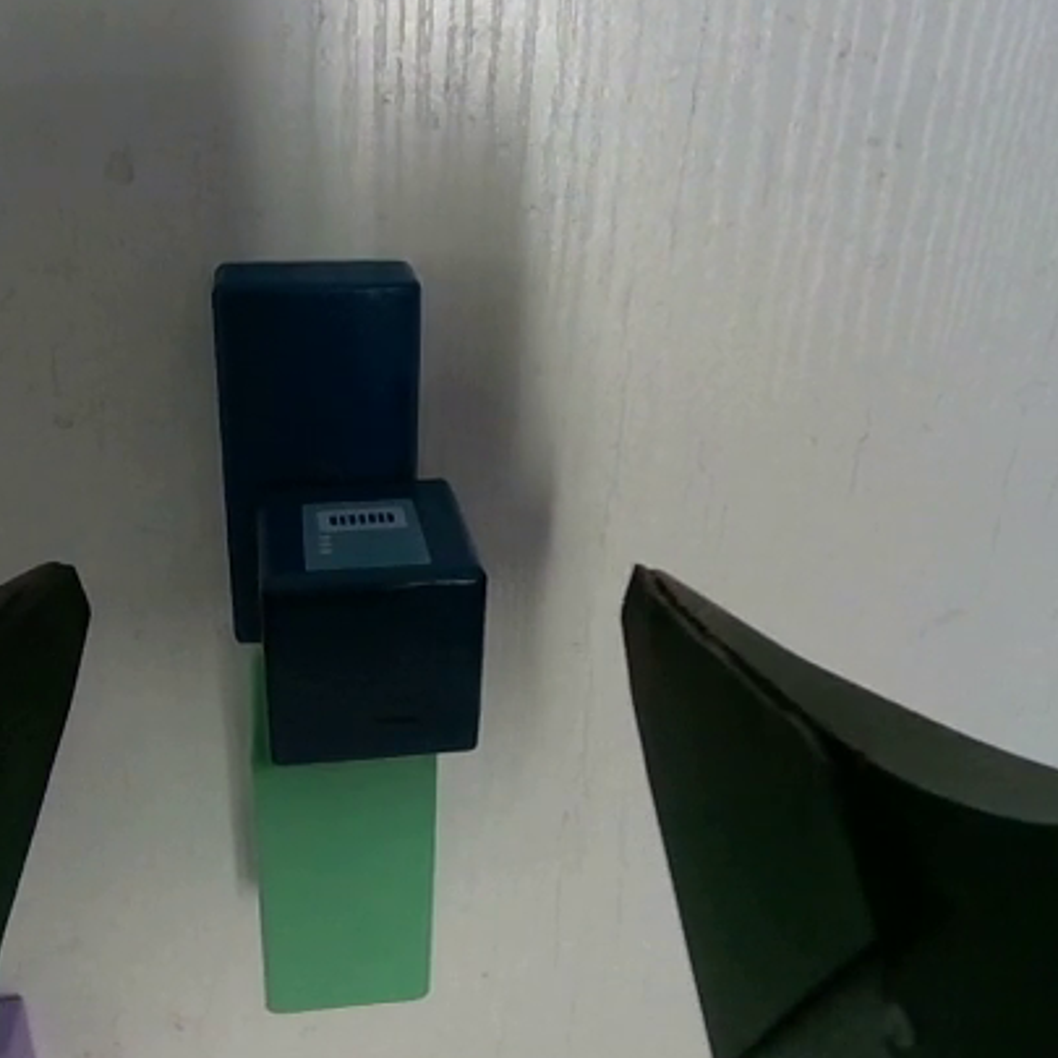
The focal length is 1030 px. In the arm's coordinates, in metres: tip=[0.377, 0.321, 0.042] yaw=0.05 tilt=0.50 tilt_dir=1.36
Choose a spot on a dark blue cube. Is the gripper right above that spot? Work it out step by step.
Dark blue cube: pixel (374, 583)
Spot straight below the gripper: (351, 589)
Offset right in the picture ≈ 0.001 m
Offset up in the picture ≈ 0.009 m
Picture right, in the arm's axes = (cos(yaw), sin(yaw)) = (cos(0.05), sin(0.05)) = (0.999, 0.050)
Picture up, in the arm's axes = (-sin(yaw), cos(yaw)) = (-0.050, 0.999)
Move = offset right · picture right + offset up · picture up = 0.001 · (0.999, 0.050) + 0.009 · (-0.050, 0.999) = (0.001, 0.009) m
Target = tip + move = (0.377, 0.321) + (0.001, 0.009) = (0.378, 0.330) m
Distance to move = √(0.001² + 0.009²) = 0.009 m
Lined up (within 0.02 m)? 0.009 < 0.02, so yes
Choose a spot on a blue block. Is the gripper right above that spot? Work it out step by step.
Blue block: pixel (317, 340)
Spot straight below the gripper: (351, 589)
Offset right in the picture ≈ -0.003 m
Offset up in the picture ≈ 0.033 m
Picture right, in the arm's axes = (cos(yaw), sin(yaw)) = (cos(0.05), sin(0.05)) = (0.999, 0.050)
Picture up, in the arm's axes = (-sin(yaw), cos(yaw)) = (-0.050, 0.999)
Move = offset right · picture right + offset up · picture up = -0.003 · (0.999, 0.050) + 0.033 · (-0.050, 0.999) = (-0.005, 0.033) m
Target = tip + move = (0.377, 0.321) + (-0.005, 0.033) = (0.372, 0.354) m
Distance to move = √((-0.005)² + 0.033²) = 0.033 m
Lined up (within 0.02 m)? 0.033 ≥ 0.02, so no
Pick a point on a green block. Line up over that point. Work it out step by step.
Green block: pixel (346, 832)
Spot straight below the gripper: (351, 589)
Offset right in the picture ≈ -0.001 m
Offset up in the picture ≈ -0.045 m
Picture right, in the arm's axes = (cos(yaw), sin(yaw)) = (cos(0.05), sin(0.05)) = (0.999, 0.050)
Picture up, in the arm's axes = (-sin(yaw), cos(yaw)) = (-0.050, 0.999)
Move = offset right · picture right + offset up · picture up = -0.001 · (0.999, 0.050) + (-0.045) · (-0.050, 0.999) = (0.001, -0.045) m
Target = tip + move = (0.377, 0.321) + (0.001, -0.045) = (0.378, 0.276) m
Distance to move = √(0.001² + (-0.045)²) = 0.045 m
Lined up before the move (within 0.02 m)? 0.045 ≥ 0.02, so no
